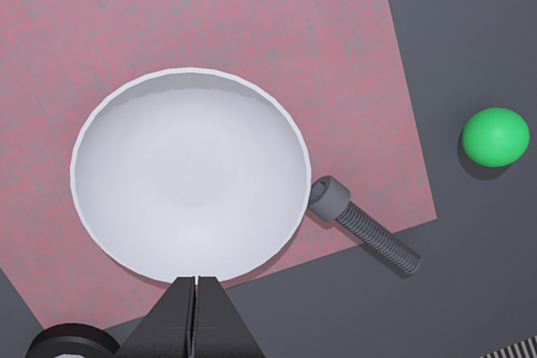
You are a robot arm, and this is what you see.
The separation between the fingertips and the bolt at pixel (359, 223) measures 26.2 cm.
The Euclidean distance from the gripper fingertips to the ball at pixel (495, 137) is 28.2 cm.
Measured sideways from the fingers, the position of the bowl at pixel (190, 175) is 1.9 cm to the left.
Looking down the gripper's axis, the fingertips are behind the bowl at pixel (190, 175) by 22.7 cm.
